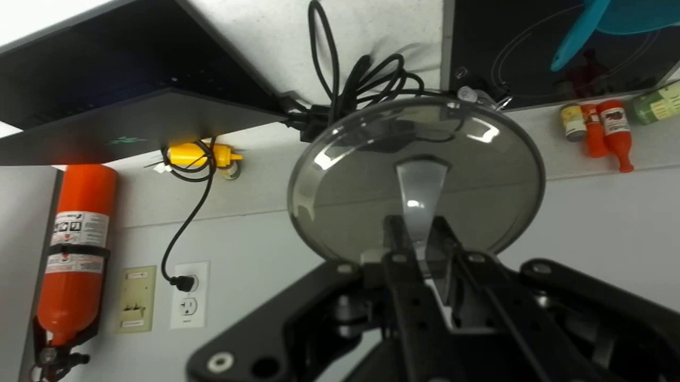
The point at [173, 78] and the point at [48, 245] differ in depth, and the closer of them is the point at [173, 78].
The point at [100, 128] and the lid near [350, 197] differ in depth, and the closer of them is the lid near [350, 197].
The point at [420, 152] and the point at [346, 311] differ in depth, and the closer of them is the point at [346, 311].
The point at [656, 337] and the point at [547, 108] differ in depth, and the closer of them is the point at [656, 337].
The estimated distance from the point at [420, 152] to the lid near [350, 197] is 0.037 metres.
The direct distance between the point at [100, 128] and the point at [346, 311] works out to 0.399 metres.
In the real scene, the point at [48, 245] and the point at [656, 337] are separated by 0.928 metres, point to point.
